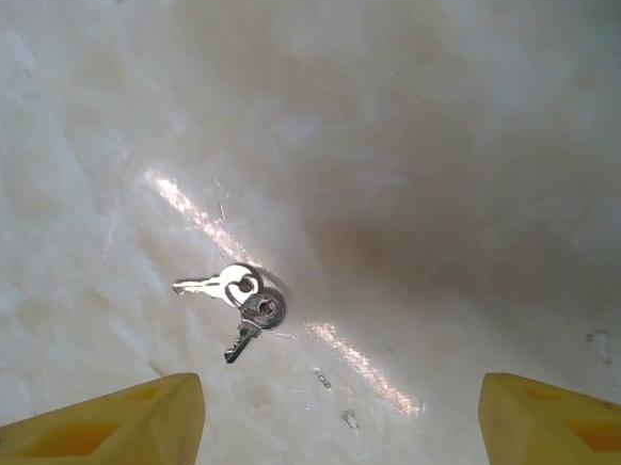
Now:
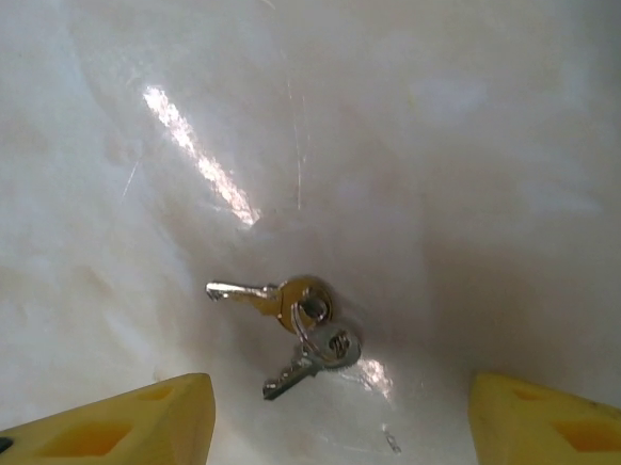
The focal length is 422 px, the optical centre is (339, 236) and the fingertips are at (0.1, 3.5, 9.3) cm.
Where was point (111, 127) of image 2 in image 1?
[97, 190]
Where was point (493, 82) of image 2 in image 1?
[321, 114]
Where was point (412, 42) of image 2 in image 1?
[268, 101]
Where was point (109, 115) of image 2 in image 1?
[95, 183]
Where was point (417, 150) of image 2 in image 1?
[286, 165]
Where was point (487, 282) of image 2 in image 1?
[352, 243]
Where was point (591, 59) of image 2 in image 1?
[374, 90]
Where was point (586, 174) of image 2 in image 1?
[392, 160]
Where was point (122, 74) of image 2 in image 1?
[99, 155]
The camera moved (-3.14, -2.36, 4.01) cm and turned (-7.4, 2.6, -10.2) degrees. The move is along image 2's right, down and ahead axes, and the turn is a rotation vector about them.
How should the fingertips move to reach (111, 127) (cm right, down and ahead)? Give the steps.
Match in image 1: (97, 190)
Lens distortion: small
Without the rotation = (97, 190) rotated by (7.4, -2.6, 10.2) degrees = (81, 85)
Disparity in y = 85 - 127 = -42 px
Pixels from centre = 85 - 236 = -151 px
Depth = (focal length × move down - pixels from centre × move ahead) / disparity = (422 × (-2.36) - (-151) × 4.01) / (-42) = (-995.92 - (-605.51)) / (-42) = -390.41 / (-42) = 9.3 cm
Right of the camera = (x - centre x) × depth / focal length = (111 - 339) × 9.3 / 422 = -5.0 cm
Down from the camera = (y - centre y) × depth / focal length = (127 - 236) × 9.3 / 422 = -2.4 cm
From the fingertips = (right, down, depth) - fingertips = (-5.0, -2.4, 9.3) - (0.1, 3.5, 9.3) = (-5.1, -5.9, 0.0) cm
Between the fingers? no
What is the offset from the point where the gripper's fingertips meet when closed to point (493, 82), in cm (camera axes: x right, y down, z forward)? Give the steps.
Match in image 1: (321, 114)
Lens distortion: small
Without the rotation = (321, 114) rotated by (7.4, -2.6, 10.2) degrees = (329, 49)
Disparity in x = 329 - 493 = -164 px
Pixels from centre = 329 - 339 = -10 px
Depth = (focal length × move right - pixels from centre × move ahead) / disparity = (422 × (-3.14) - (-10) × 4.01) / (-164) = (-1325.08 - (-40.1)) / (-164) = -1284.98 / (-164) = 7.8 cm
Right of the camera = (x - centre x) × depth / focal length = (493 - 339) × 7.8 / 422 = 2.8 cm
Down from the camera = (y - centre y) × depth / focal length = (82 - 236) × 7.8 / 422 = -2.8 cm
From the fingertips = (right, down, depth) - fingertips = (2.8, -2.8, 7.8) - (0.1, 3.5, 9.3) = (2.7, -6.3, -1.5) cm
Between the fingers? no
